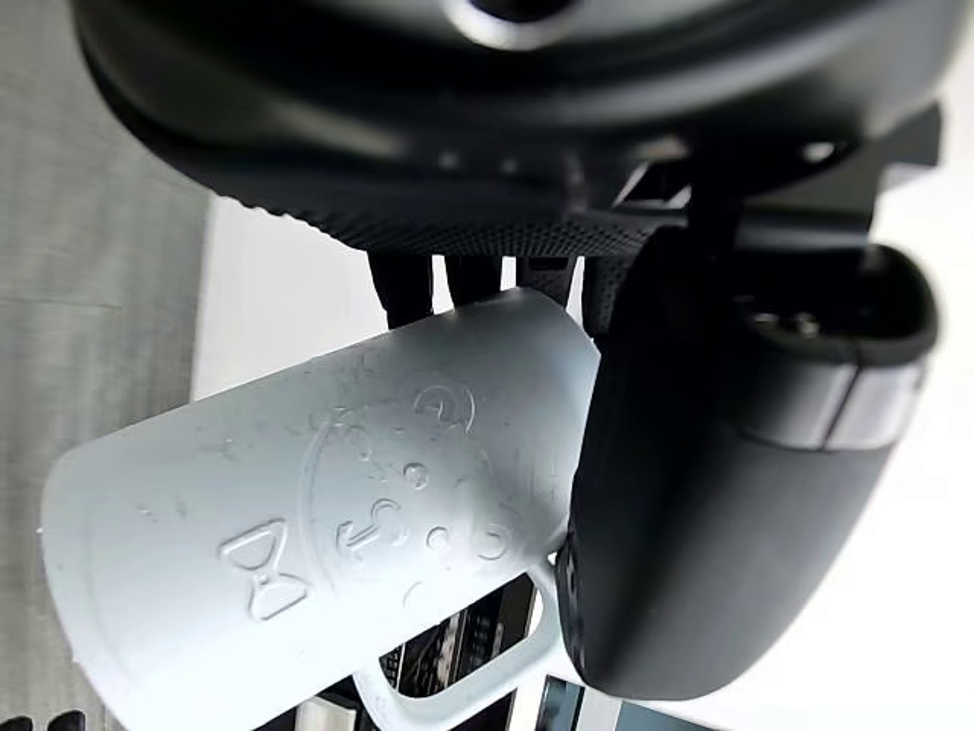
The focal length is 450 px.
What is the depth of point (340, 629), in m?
0.085
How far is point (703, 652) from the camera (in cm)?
6.6
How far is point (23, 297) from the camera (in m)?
0.593
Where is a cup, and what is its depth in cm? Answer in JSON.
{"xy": [262, 536], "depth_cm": 8.1}
